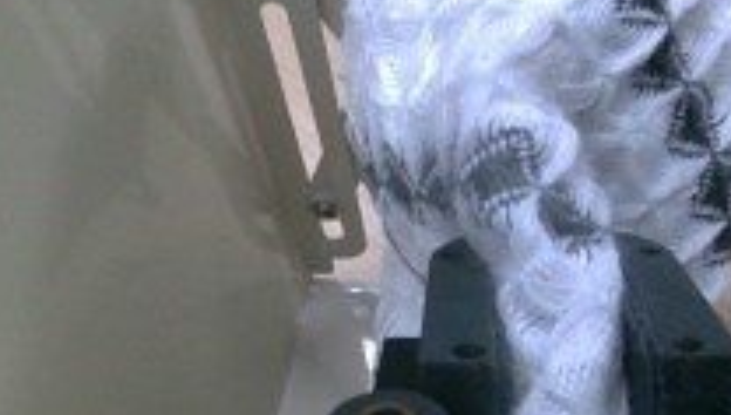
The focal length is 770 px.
Q1. Work out how far the spot at (x=110, y=188) is from the camera's viewpoint.
A) 34.4 cm B) 15.8 cm
A1. B)

Q2. i need the depth for the spot at (x=307, y=276)
A) 27.5 cm B) 39.8 cm
A2. A)

Q3. Which has the lower depth value, the spot at (x=683, y=304) or the metal rack at (x=50, y=202)?
A) the spot at (x=683, y=304) B) the metal rack at (x=50, y=202)
A3. A)

Q4. How much distance separates the camera from the spot at (x=588, y=117)?
A) 10.0 cm B) 7.1 cm C) 14.1 cm
A4. A)

Q5. Let me know whether the spot at (x=669, y=325) is farther from the camera than 10 cm.
A) Yes B) No
A5. B)

Q6. Distance from camera to the spot at (x=553, y=318): does it exceed 7 cm?
A) Yes B) No
A6. A)

Q7. Tell me if the spot at (x=532, y=251) is nearer to the camera than 5 cm.
A) Yes B) No
A7. B)

